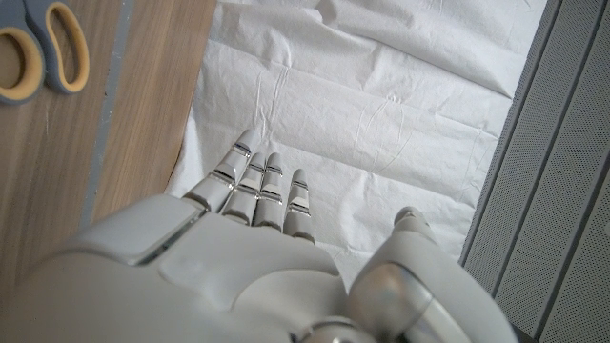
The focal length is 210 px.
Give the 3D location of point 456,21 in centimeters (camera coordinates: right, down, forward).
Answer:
(40.6, -39.9, 58.1)

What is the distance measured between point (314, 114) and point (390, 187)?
30.4 centimetres

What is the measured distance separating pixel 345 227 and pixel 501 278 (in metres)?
1.004

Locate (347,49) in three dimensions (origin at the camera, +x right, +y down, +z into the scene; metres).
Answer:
(0.103, -0.314, 0.553)

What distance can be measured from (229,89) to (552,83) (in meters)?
1.590

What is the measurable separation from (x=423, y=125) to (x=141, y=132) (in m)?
0.671

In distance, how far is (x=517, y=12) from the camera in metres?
0.610

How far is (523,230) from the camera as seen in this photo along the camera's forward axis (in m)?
1.019

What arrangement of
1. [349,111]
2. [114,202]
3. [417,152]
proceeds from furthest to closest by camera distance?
1. [417,152]
2. [349,111]
3. [114,202]

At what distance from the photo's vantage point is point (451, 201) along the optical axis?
0.678 meters

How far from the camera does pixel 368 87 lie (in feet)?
1.921

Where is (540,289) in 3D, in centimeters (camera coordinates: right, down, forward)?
(103.5, 45.3, 94.2)

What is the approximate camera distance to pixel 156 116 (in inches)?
14.58

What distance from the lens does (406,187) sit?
2.117 ft

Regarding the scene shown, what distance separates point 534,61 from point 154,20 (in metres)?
1.785

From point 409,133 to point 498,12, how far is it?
0.398 m

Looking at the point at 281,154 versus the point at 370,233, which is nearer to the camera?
the point at 281,154

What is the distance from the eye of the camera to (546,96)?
109.8 centimetres

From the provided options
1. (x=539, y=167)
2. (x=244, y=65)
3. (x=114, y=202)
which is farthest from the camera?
(x=539, y=167)

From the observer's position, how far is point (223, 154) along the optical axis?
52.3cm

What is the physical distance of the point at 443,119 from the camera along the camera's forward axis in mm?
628

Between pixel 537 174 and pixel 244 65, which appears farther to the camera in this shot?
pixel 537 174

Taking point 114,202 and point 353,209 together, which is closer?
point 114,202
